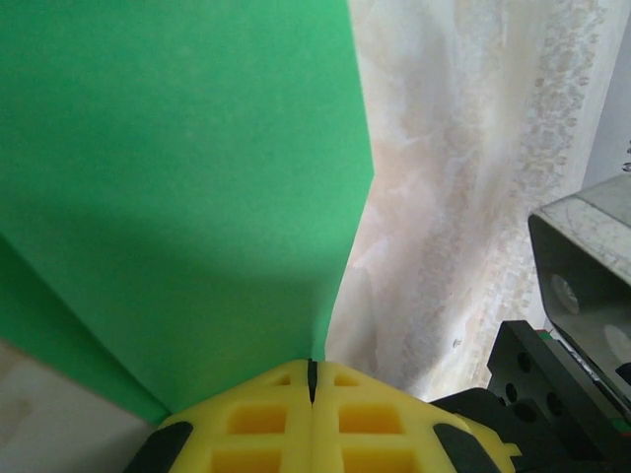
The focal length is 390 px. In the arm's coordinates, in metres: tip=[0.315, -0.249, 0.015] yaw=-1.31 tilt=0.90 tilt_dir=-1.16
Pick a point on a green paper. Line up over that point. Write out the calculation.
Green paper: at (184, 148)
Where the gripper would land: (300, 374)
Offset right in the image ≈ -0.026 m
Offset up in the image ≈ 0.058 m
Image right, in the arm's axes = (cos(yaw), sin(yaw)) = (cos(-1.31), sin(-1.31)) = (0.258, -0.966)
Image up, in the arm's axes = (-sin(yaw), cos(yaw)) = (0.966, 0.258)
Move = offset right × image right + offset up × image up = -0.026 × (0.258, -0.966) + 0.058 × (0.966, 0.258) = (0.049, 0.040) m
New position = tip + move = (0.315, -0.249) + (0.049, 0.040) = (0.364, -0.209) m
Distance to move = √(0.049² + 0.040²) = 0.063 m
Lined up already (within 0.02 m)? 0.063 ≥ 0.02, so no
